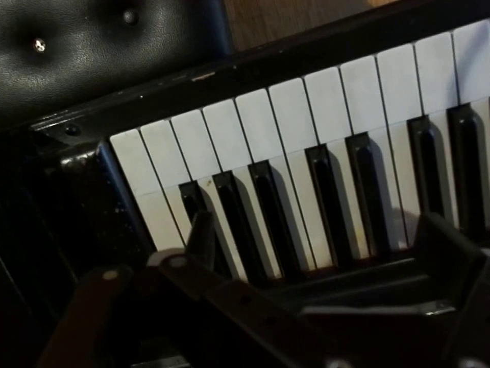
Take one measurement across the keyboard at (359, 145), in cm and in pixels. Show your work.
Actual size ≈ 14.4 cm
Endpoints: (335, 64), (392, 252)
Apparent size = √((392 − 335)² + (252 − 64)²) = 196 px
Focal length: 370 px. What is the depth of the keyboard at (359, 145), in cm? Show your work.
Distance from the camera = focal length × actual size / apparent size = 370 × 14.4 / 196 = 27.2 cm
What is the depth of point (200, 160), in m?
0.266
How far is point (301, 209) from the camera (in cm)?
27.6
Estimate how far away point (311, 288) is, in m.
0.281
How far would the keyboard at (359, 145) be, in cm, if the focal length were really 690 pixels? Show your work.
Distance from the camera = focal length × actual size / apparent size = 690 × 14.4 / 196 = 50.7 cm
